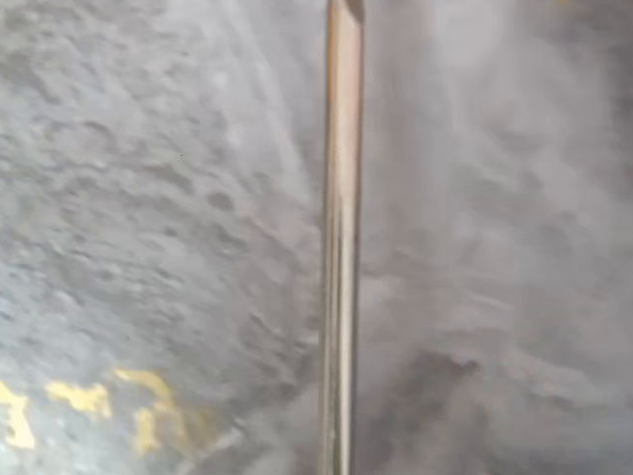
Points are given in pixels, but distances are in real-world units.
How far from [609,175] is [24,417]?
10.0cm

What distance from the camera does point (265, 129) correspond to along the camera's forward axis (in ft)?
0.337

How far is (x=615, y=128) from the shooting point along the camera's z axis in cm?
10.5

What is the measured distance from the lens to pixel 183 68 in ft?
0.334

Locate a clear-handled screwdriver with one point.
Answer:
(341, 242)

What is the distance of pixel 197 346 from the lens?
0.342 feet

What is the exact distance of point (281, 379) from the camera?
10.5 centimetres

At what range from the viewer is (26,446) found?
10.4cm

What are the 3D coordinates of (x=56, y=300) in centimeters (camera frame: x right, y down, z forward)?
(-4.1, 1.0, 10.3)

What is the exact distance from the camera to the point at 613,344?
10.7 centimetres

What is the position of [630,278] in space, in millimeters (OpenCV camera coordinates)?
(50, 7, 106)

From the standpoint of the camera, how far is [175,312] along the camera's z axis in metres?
0.104

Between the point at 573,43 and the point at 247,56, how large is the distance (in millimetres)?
49

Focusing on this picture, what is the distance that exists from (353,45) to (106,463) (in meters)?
0.073

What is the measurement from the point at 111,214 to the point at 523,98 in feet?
0.214
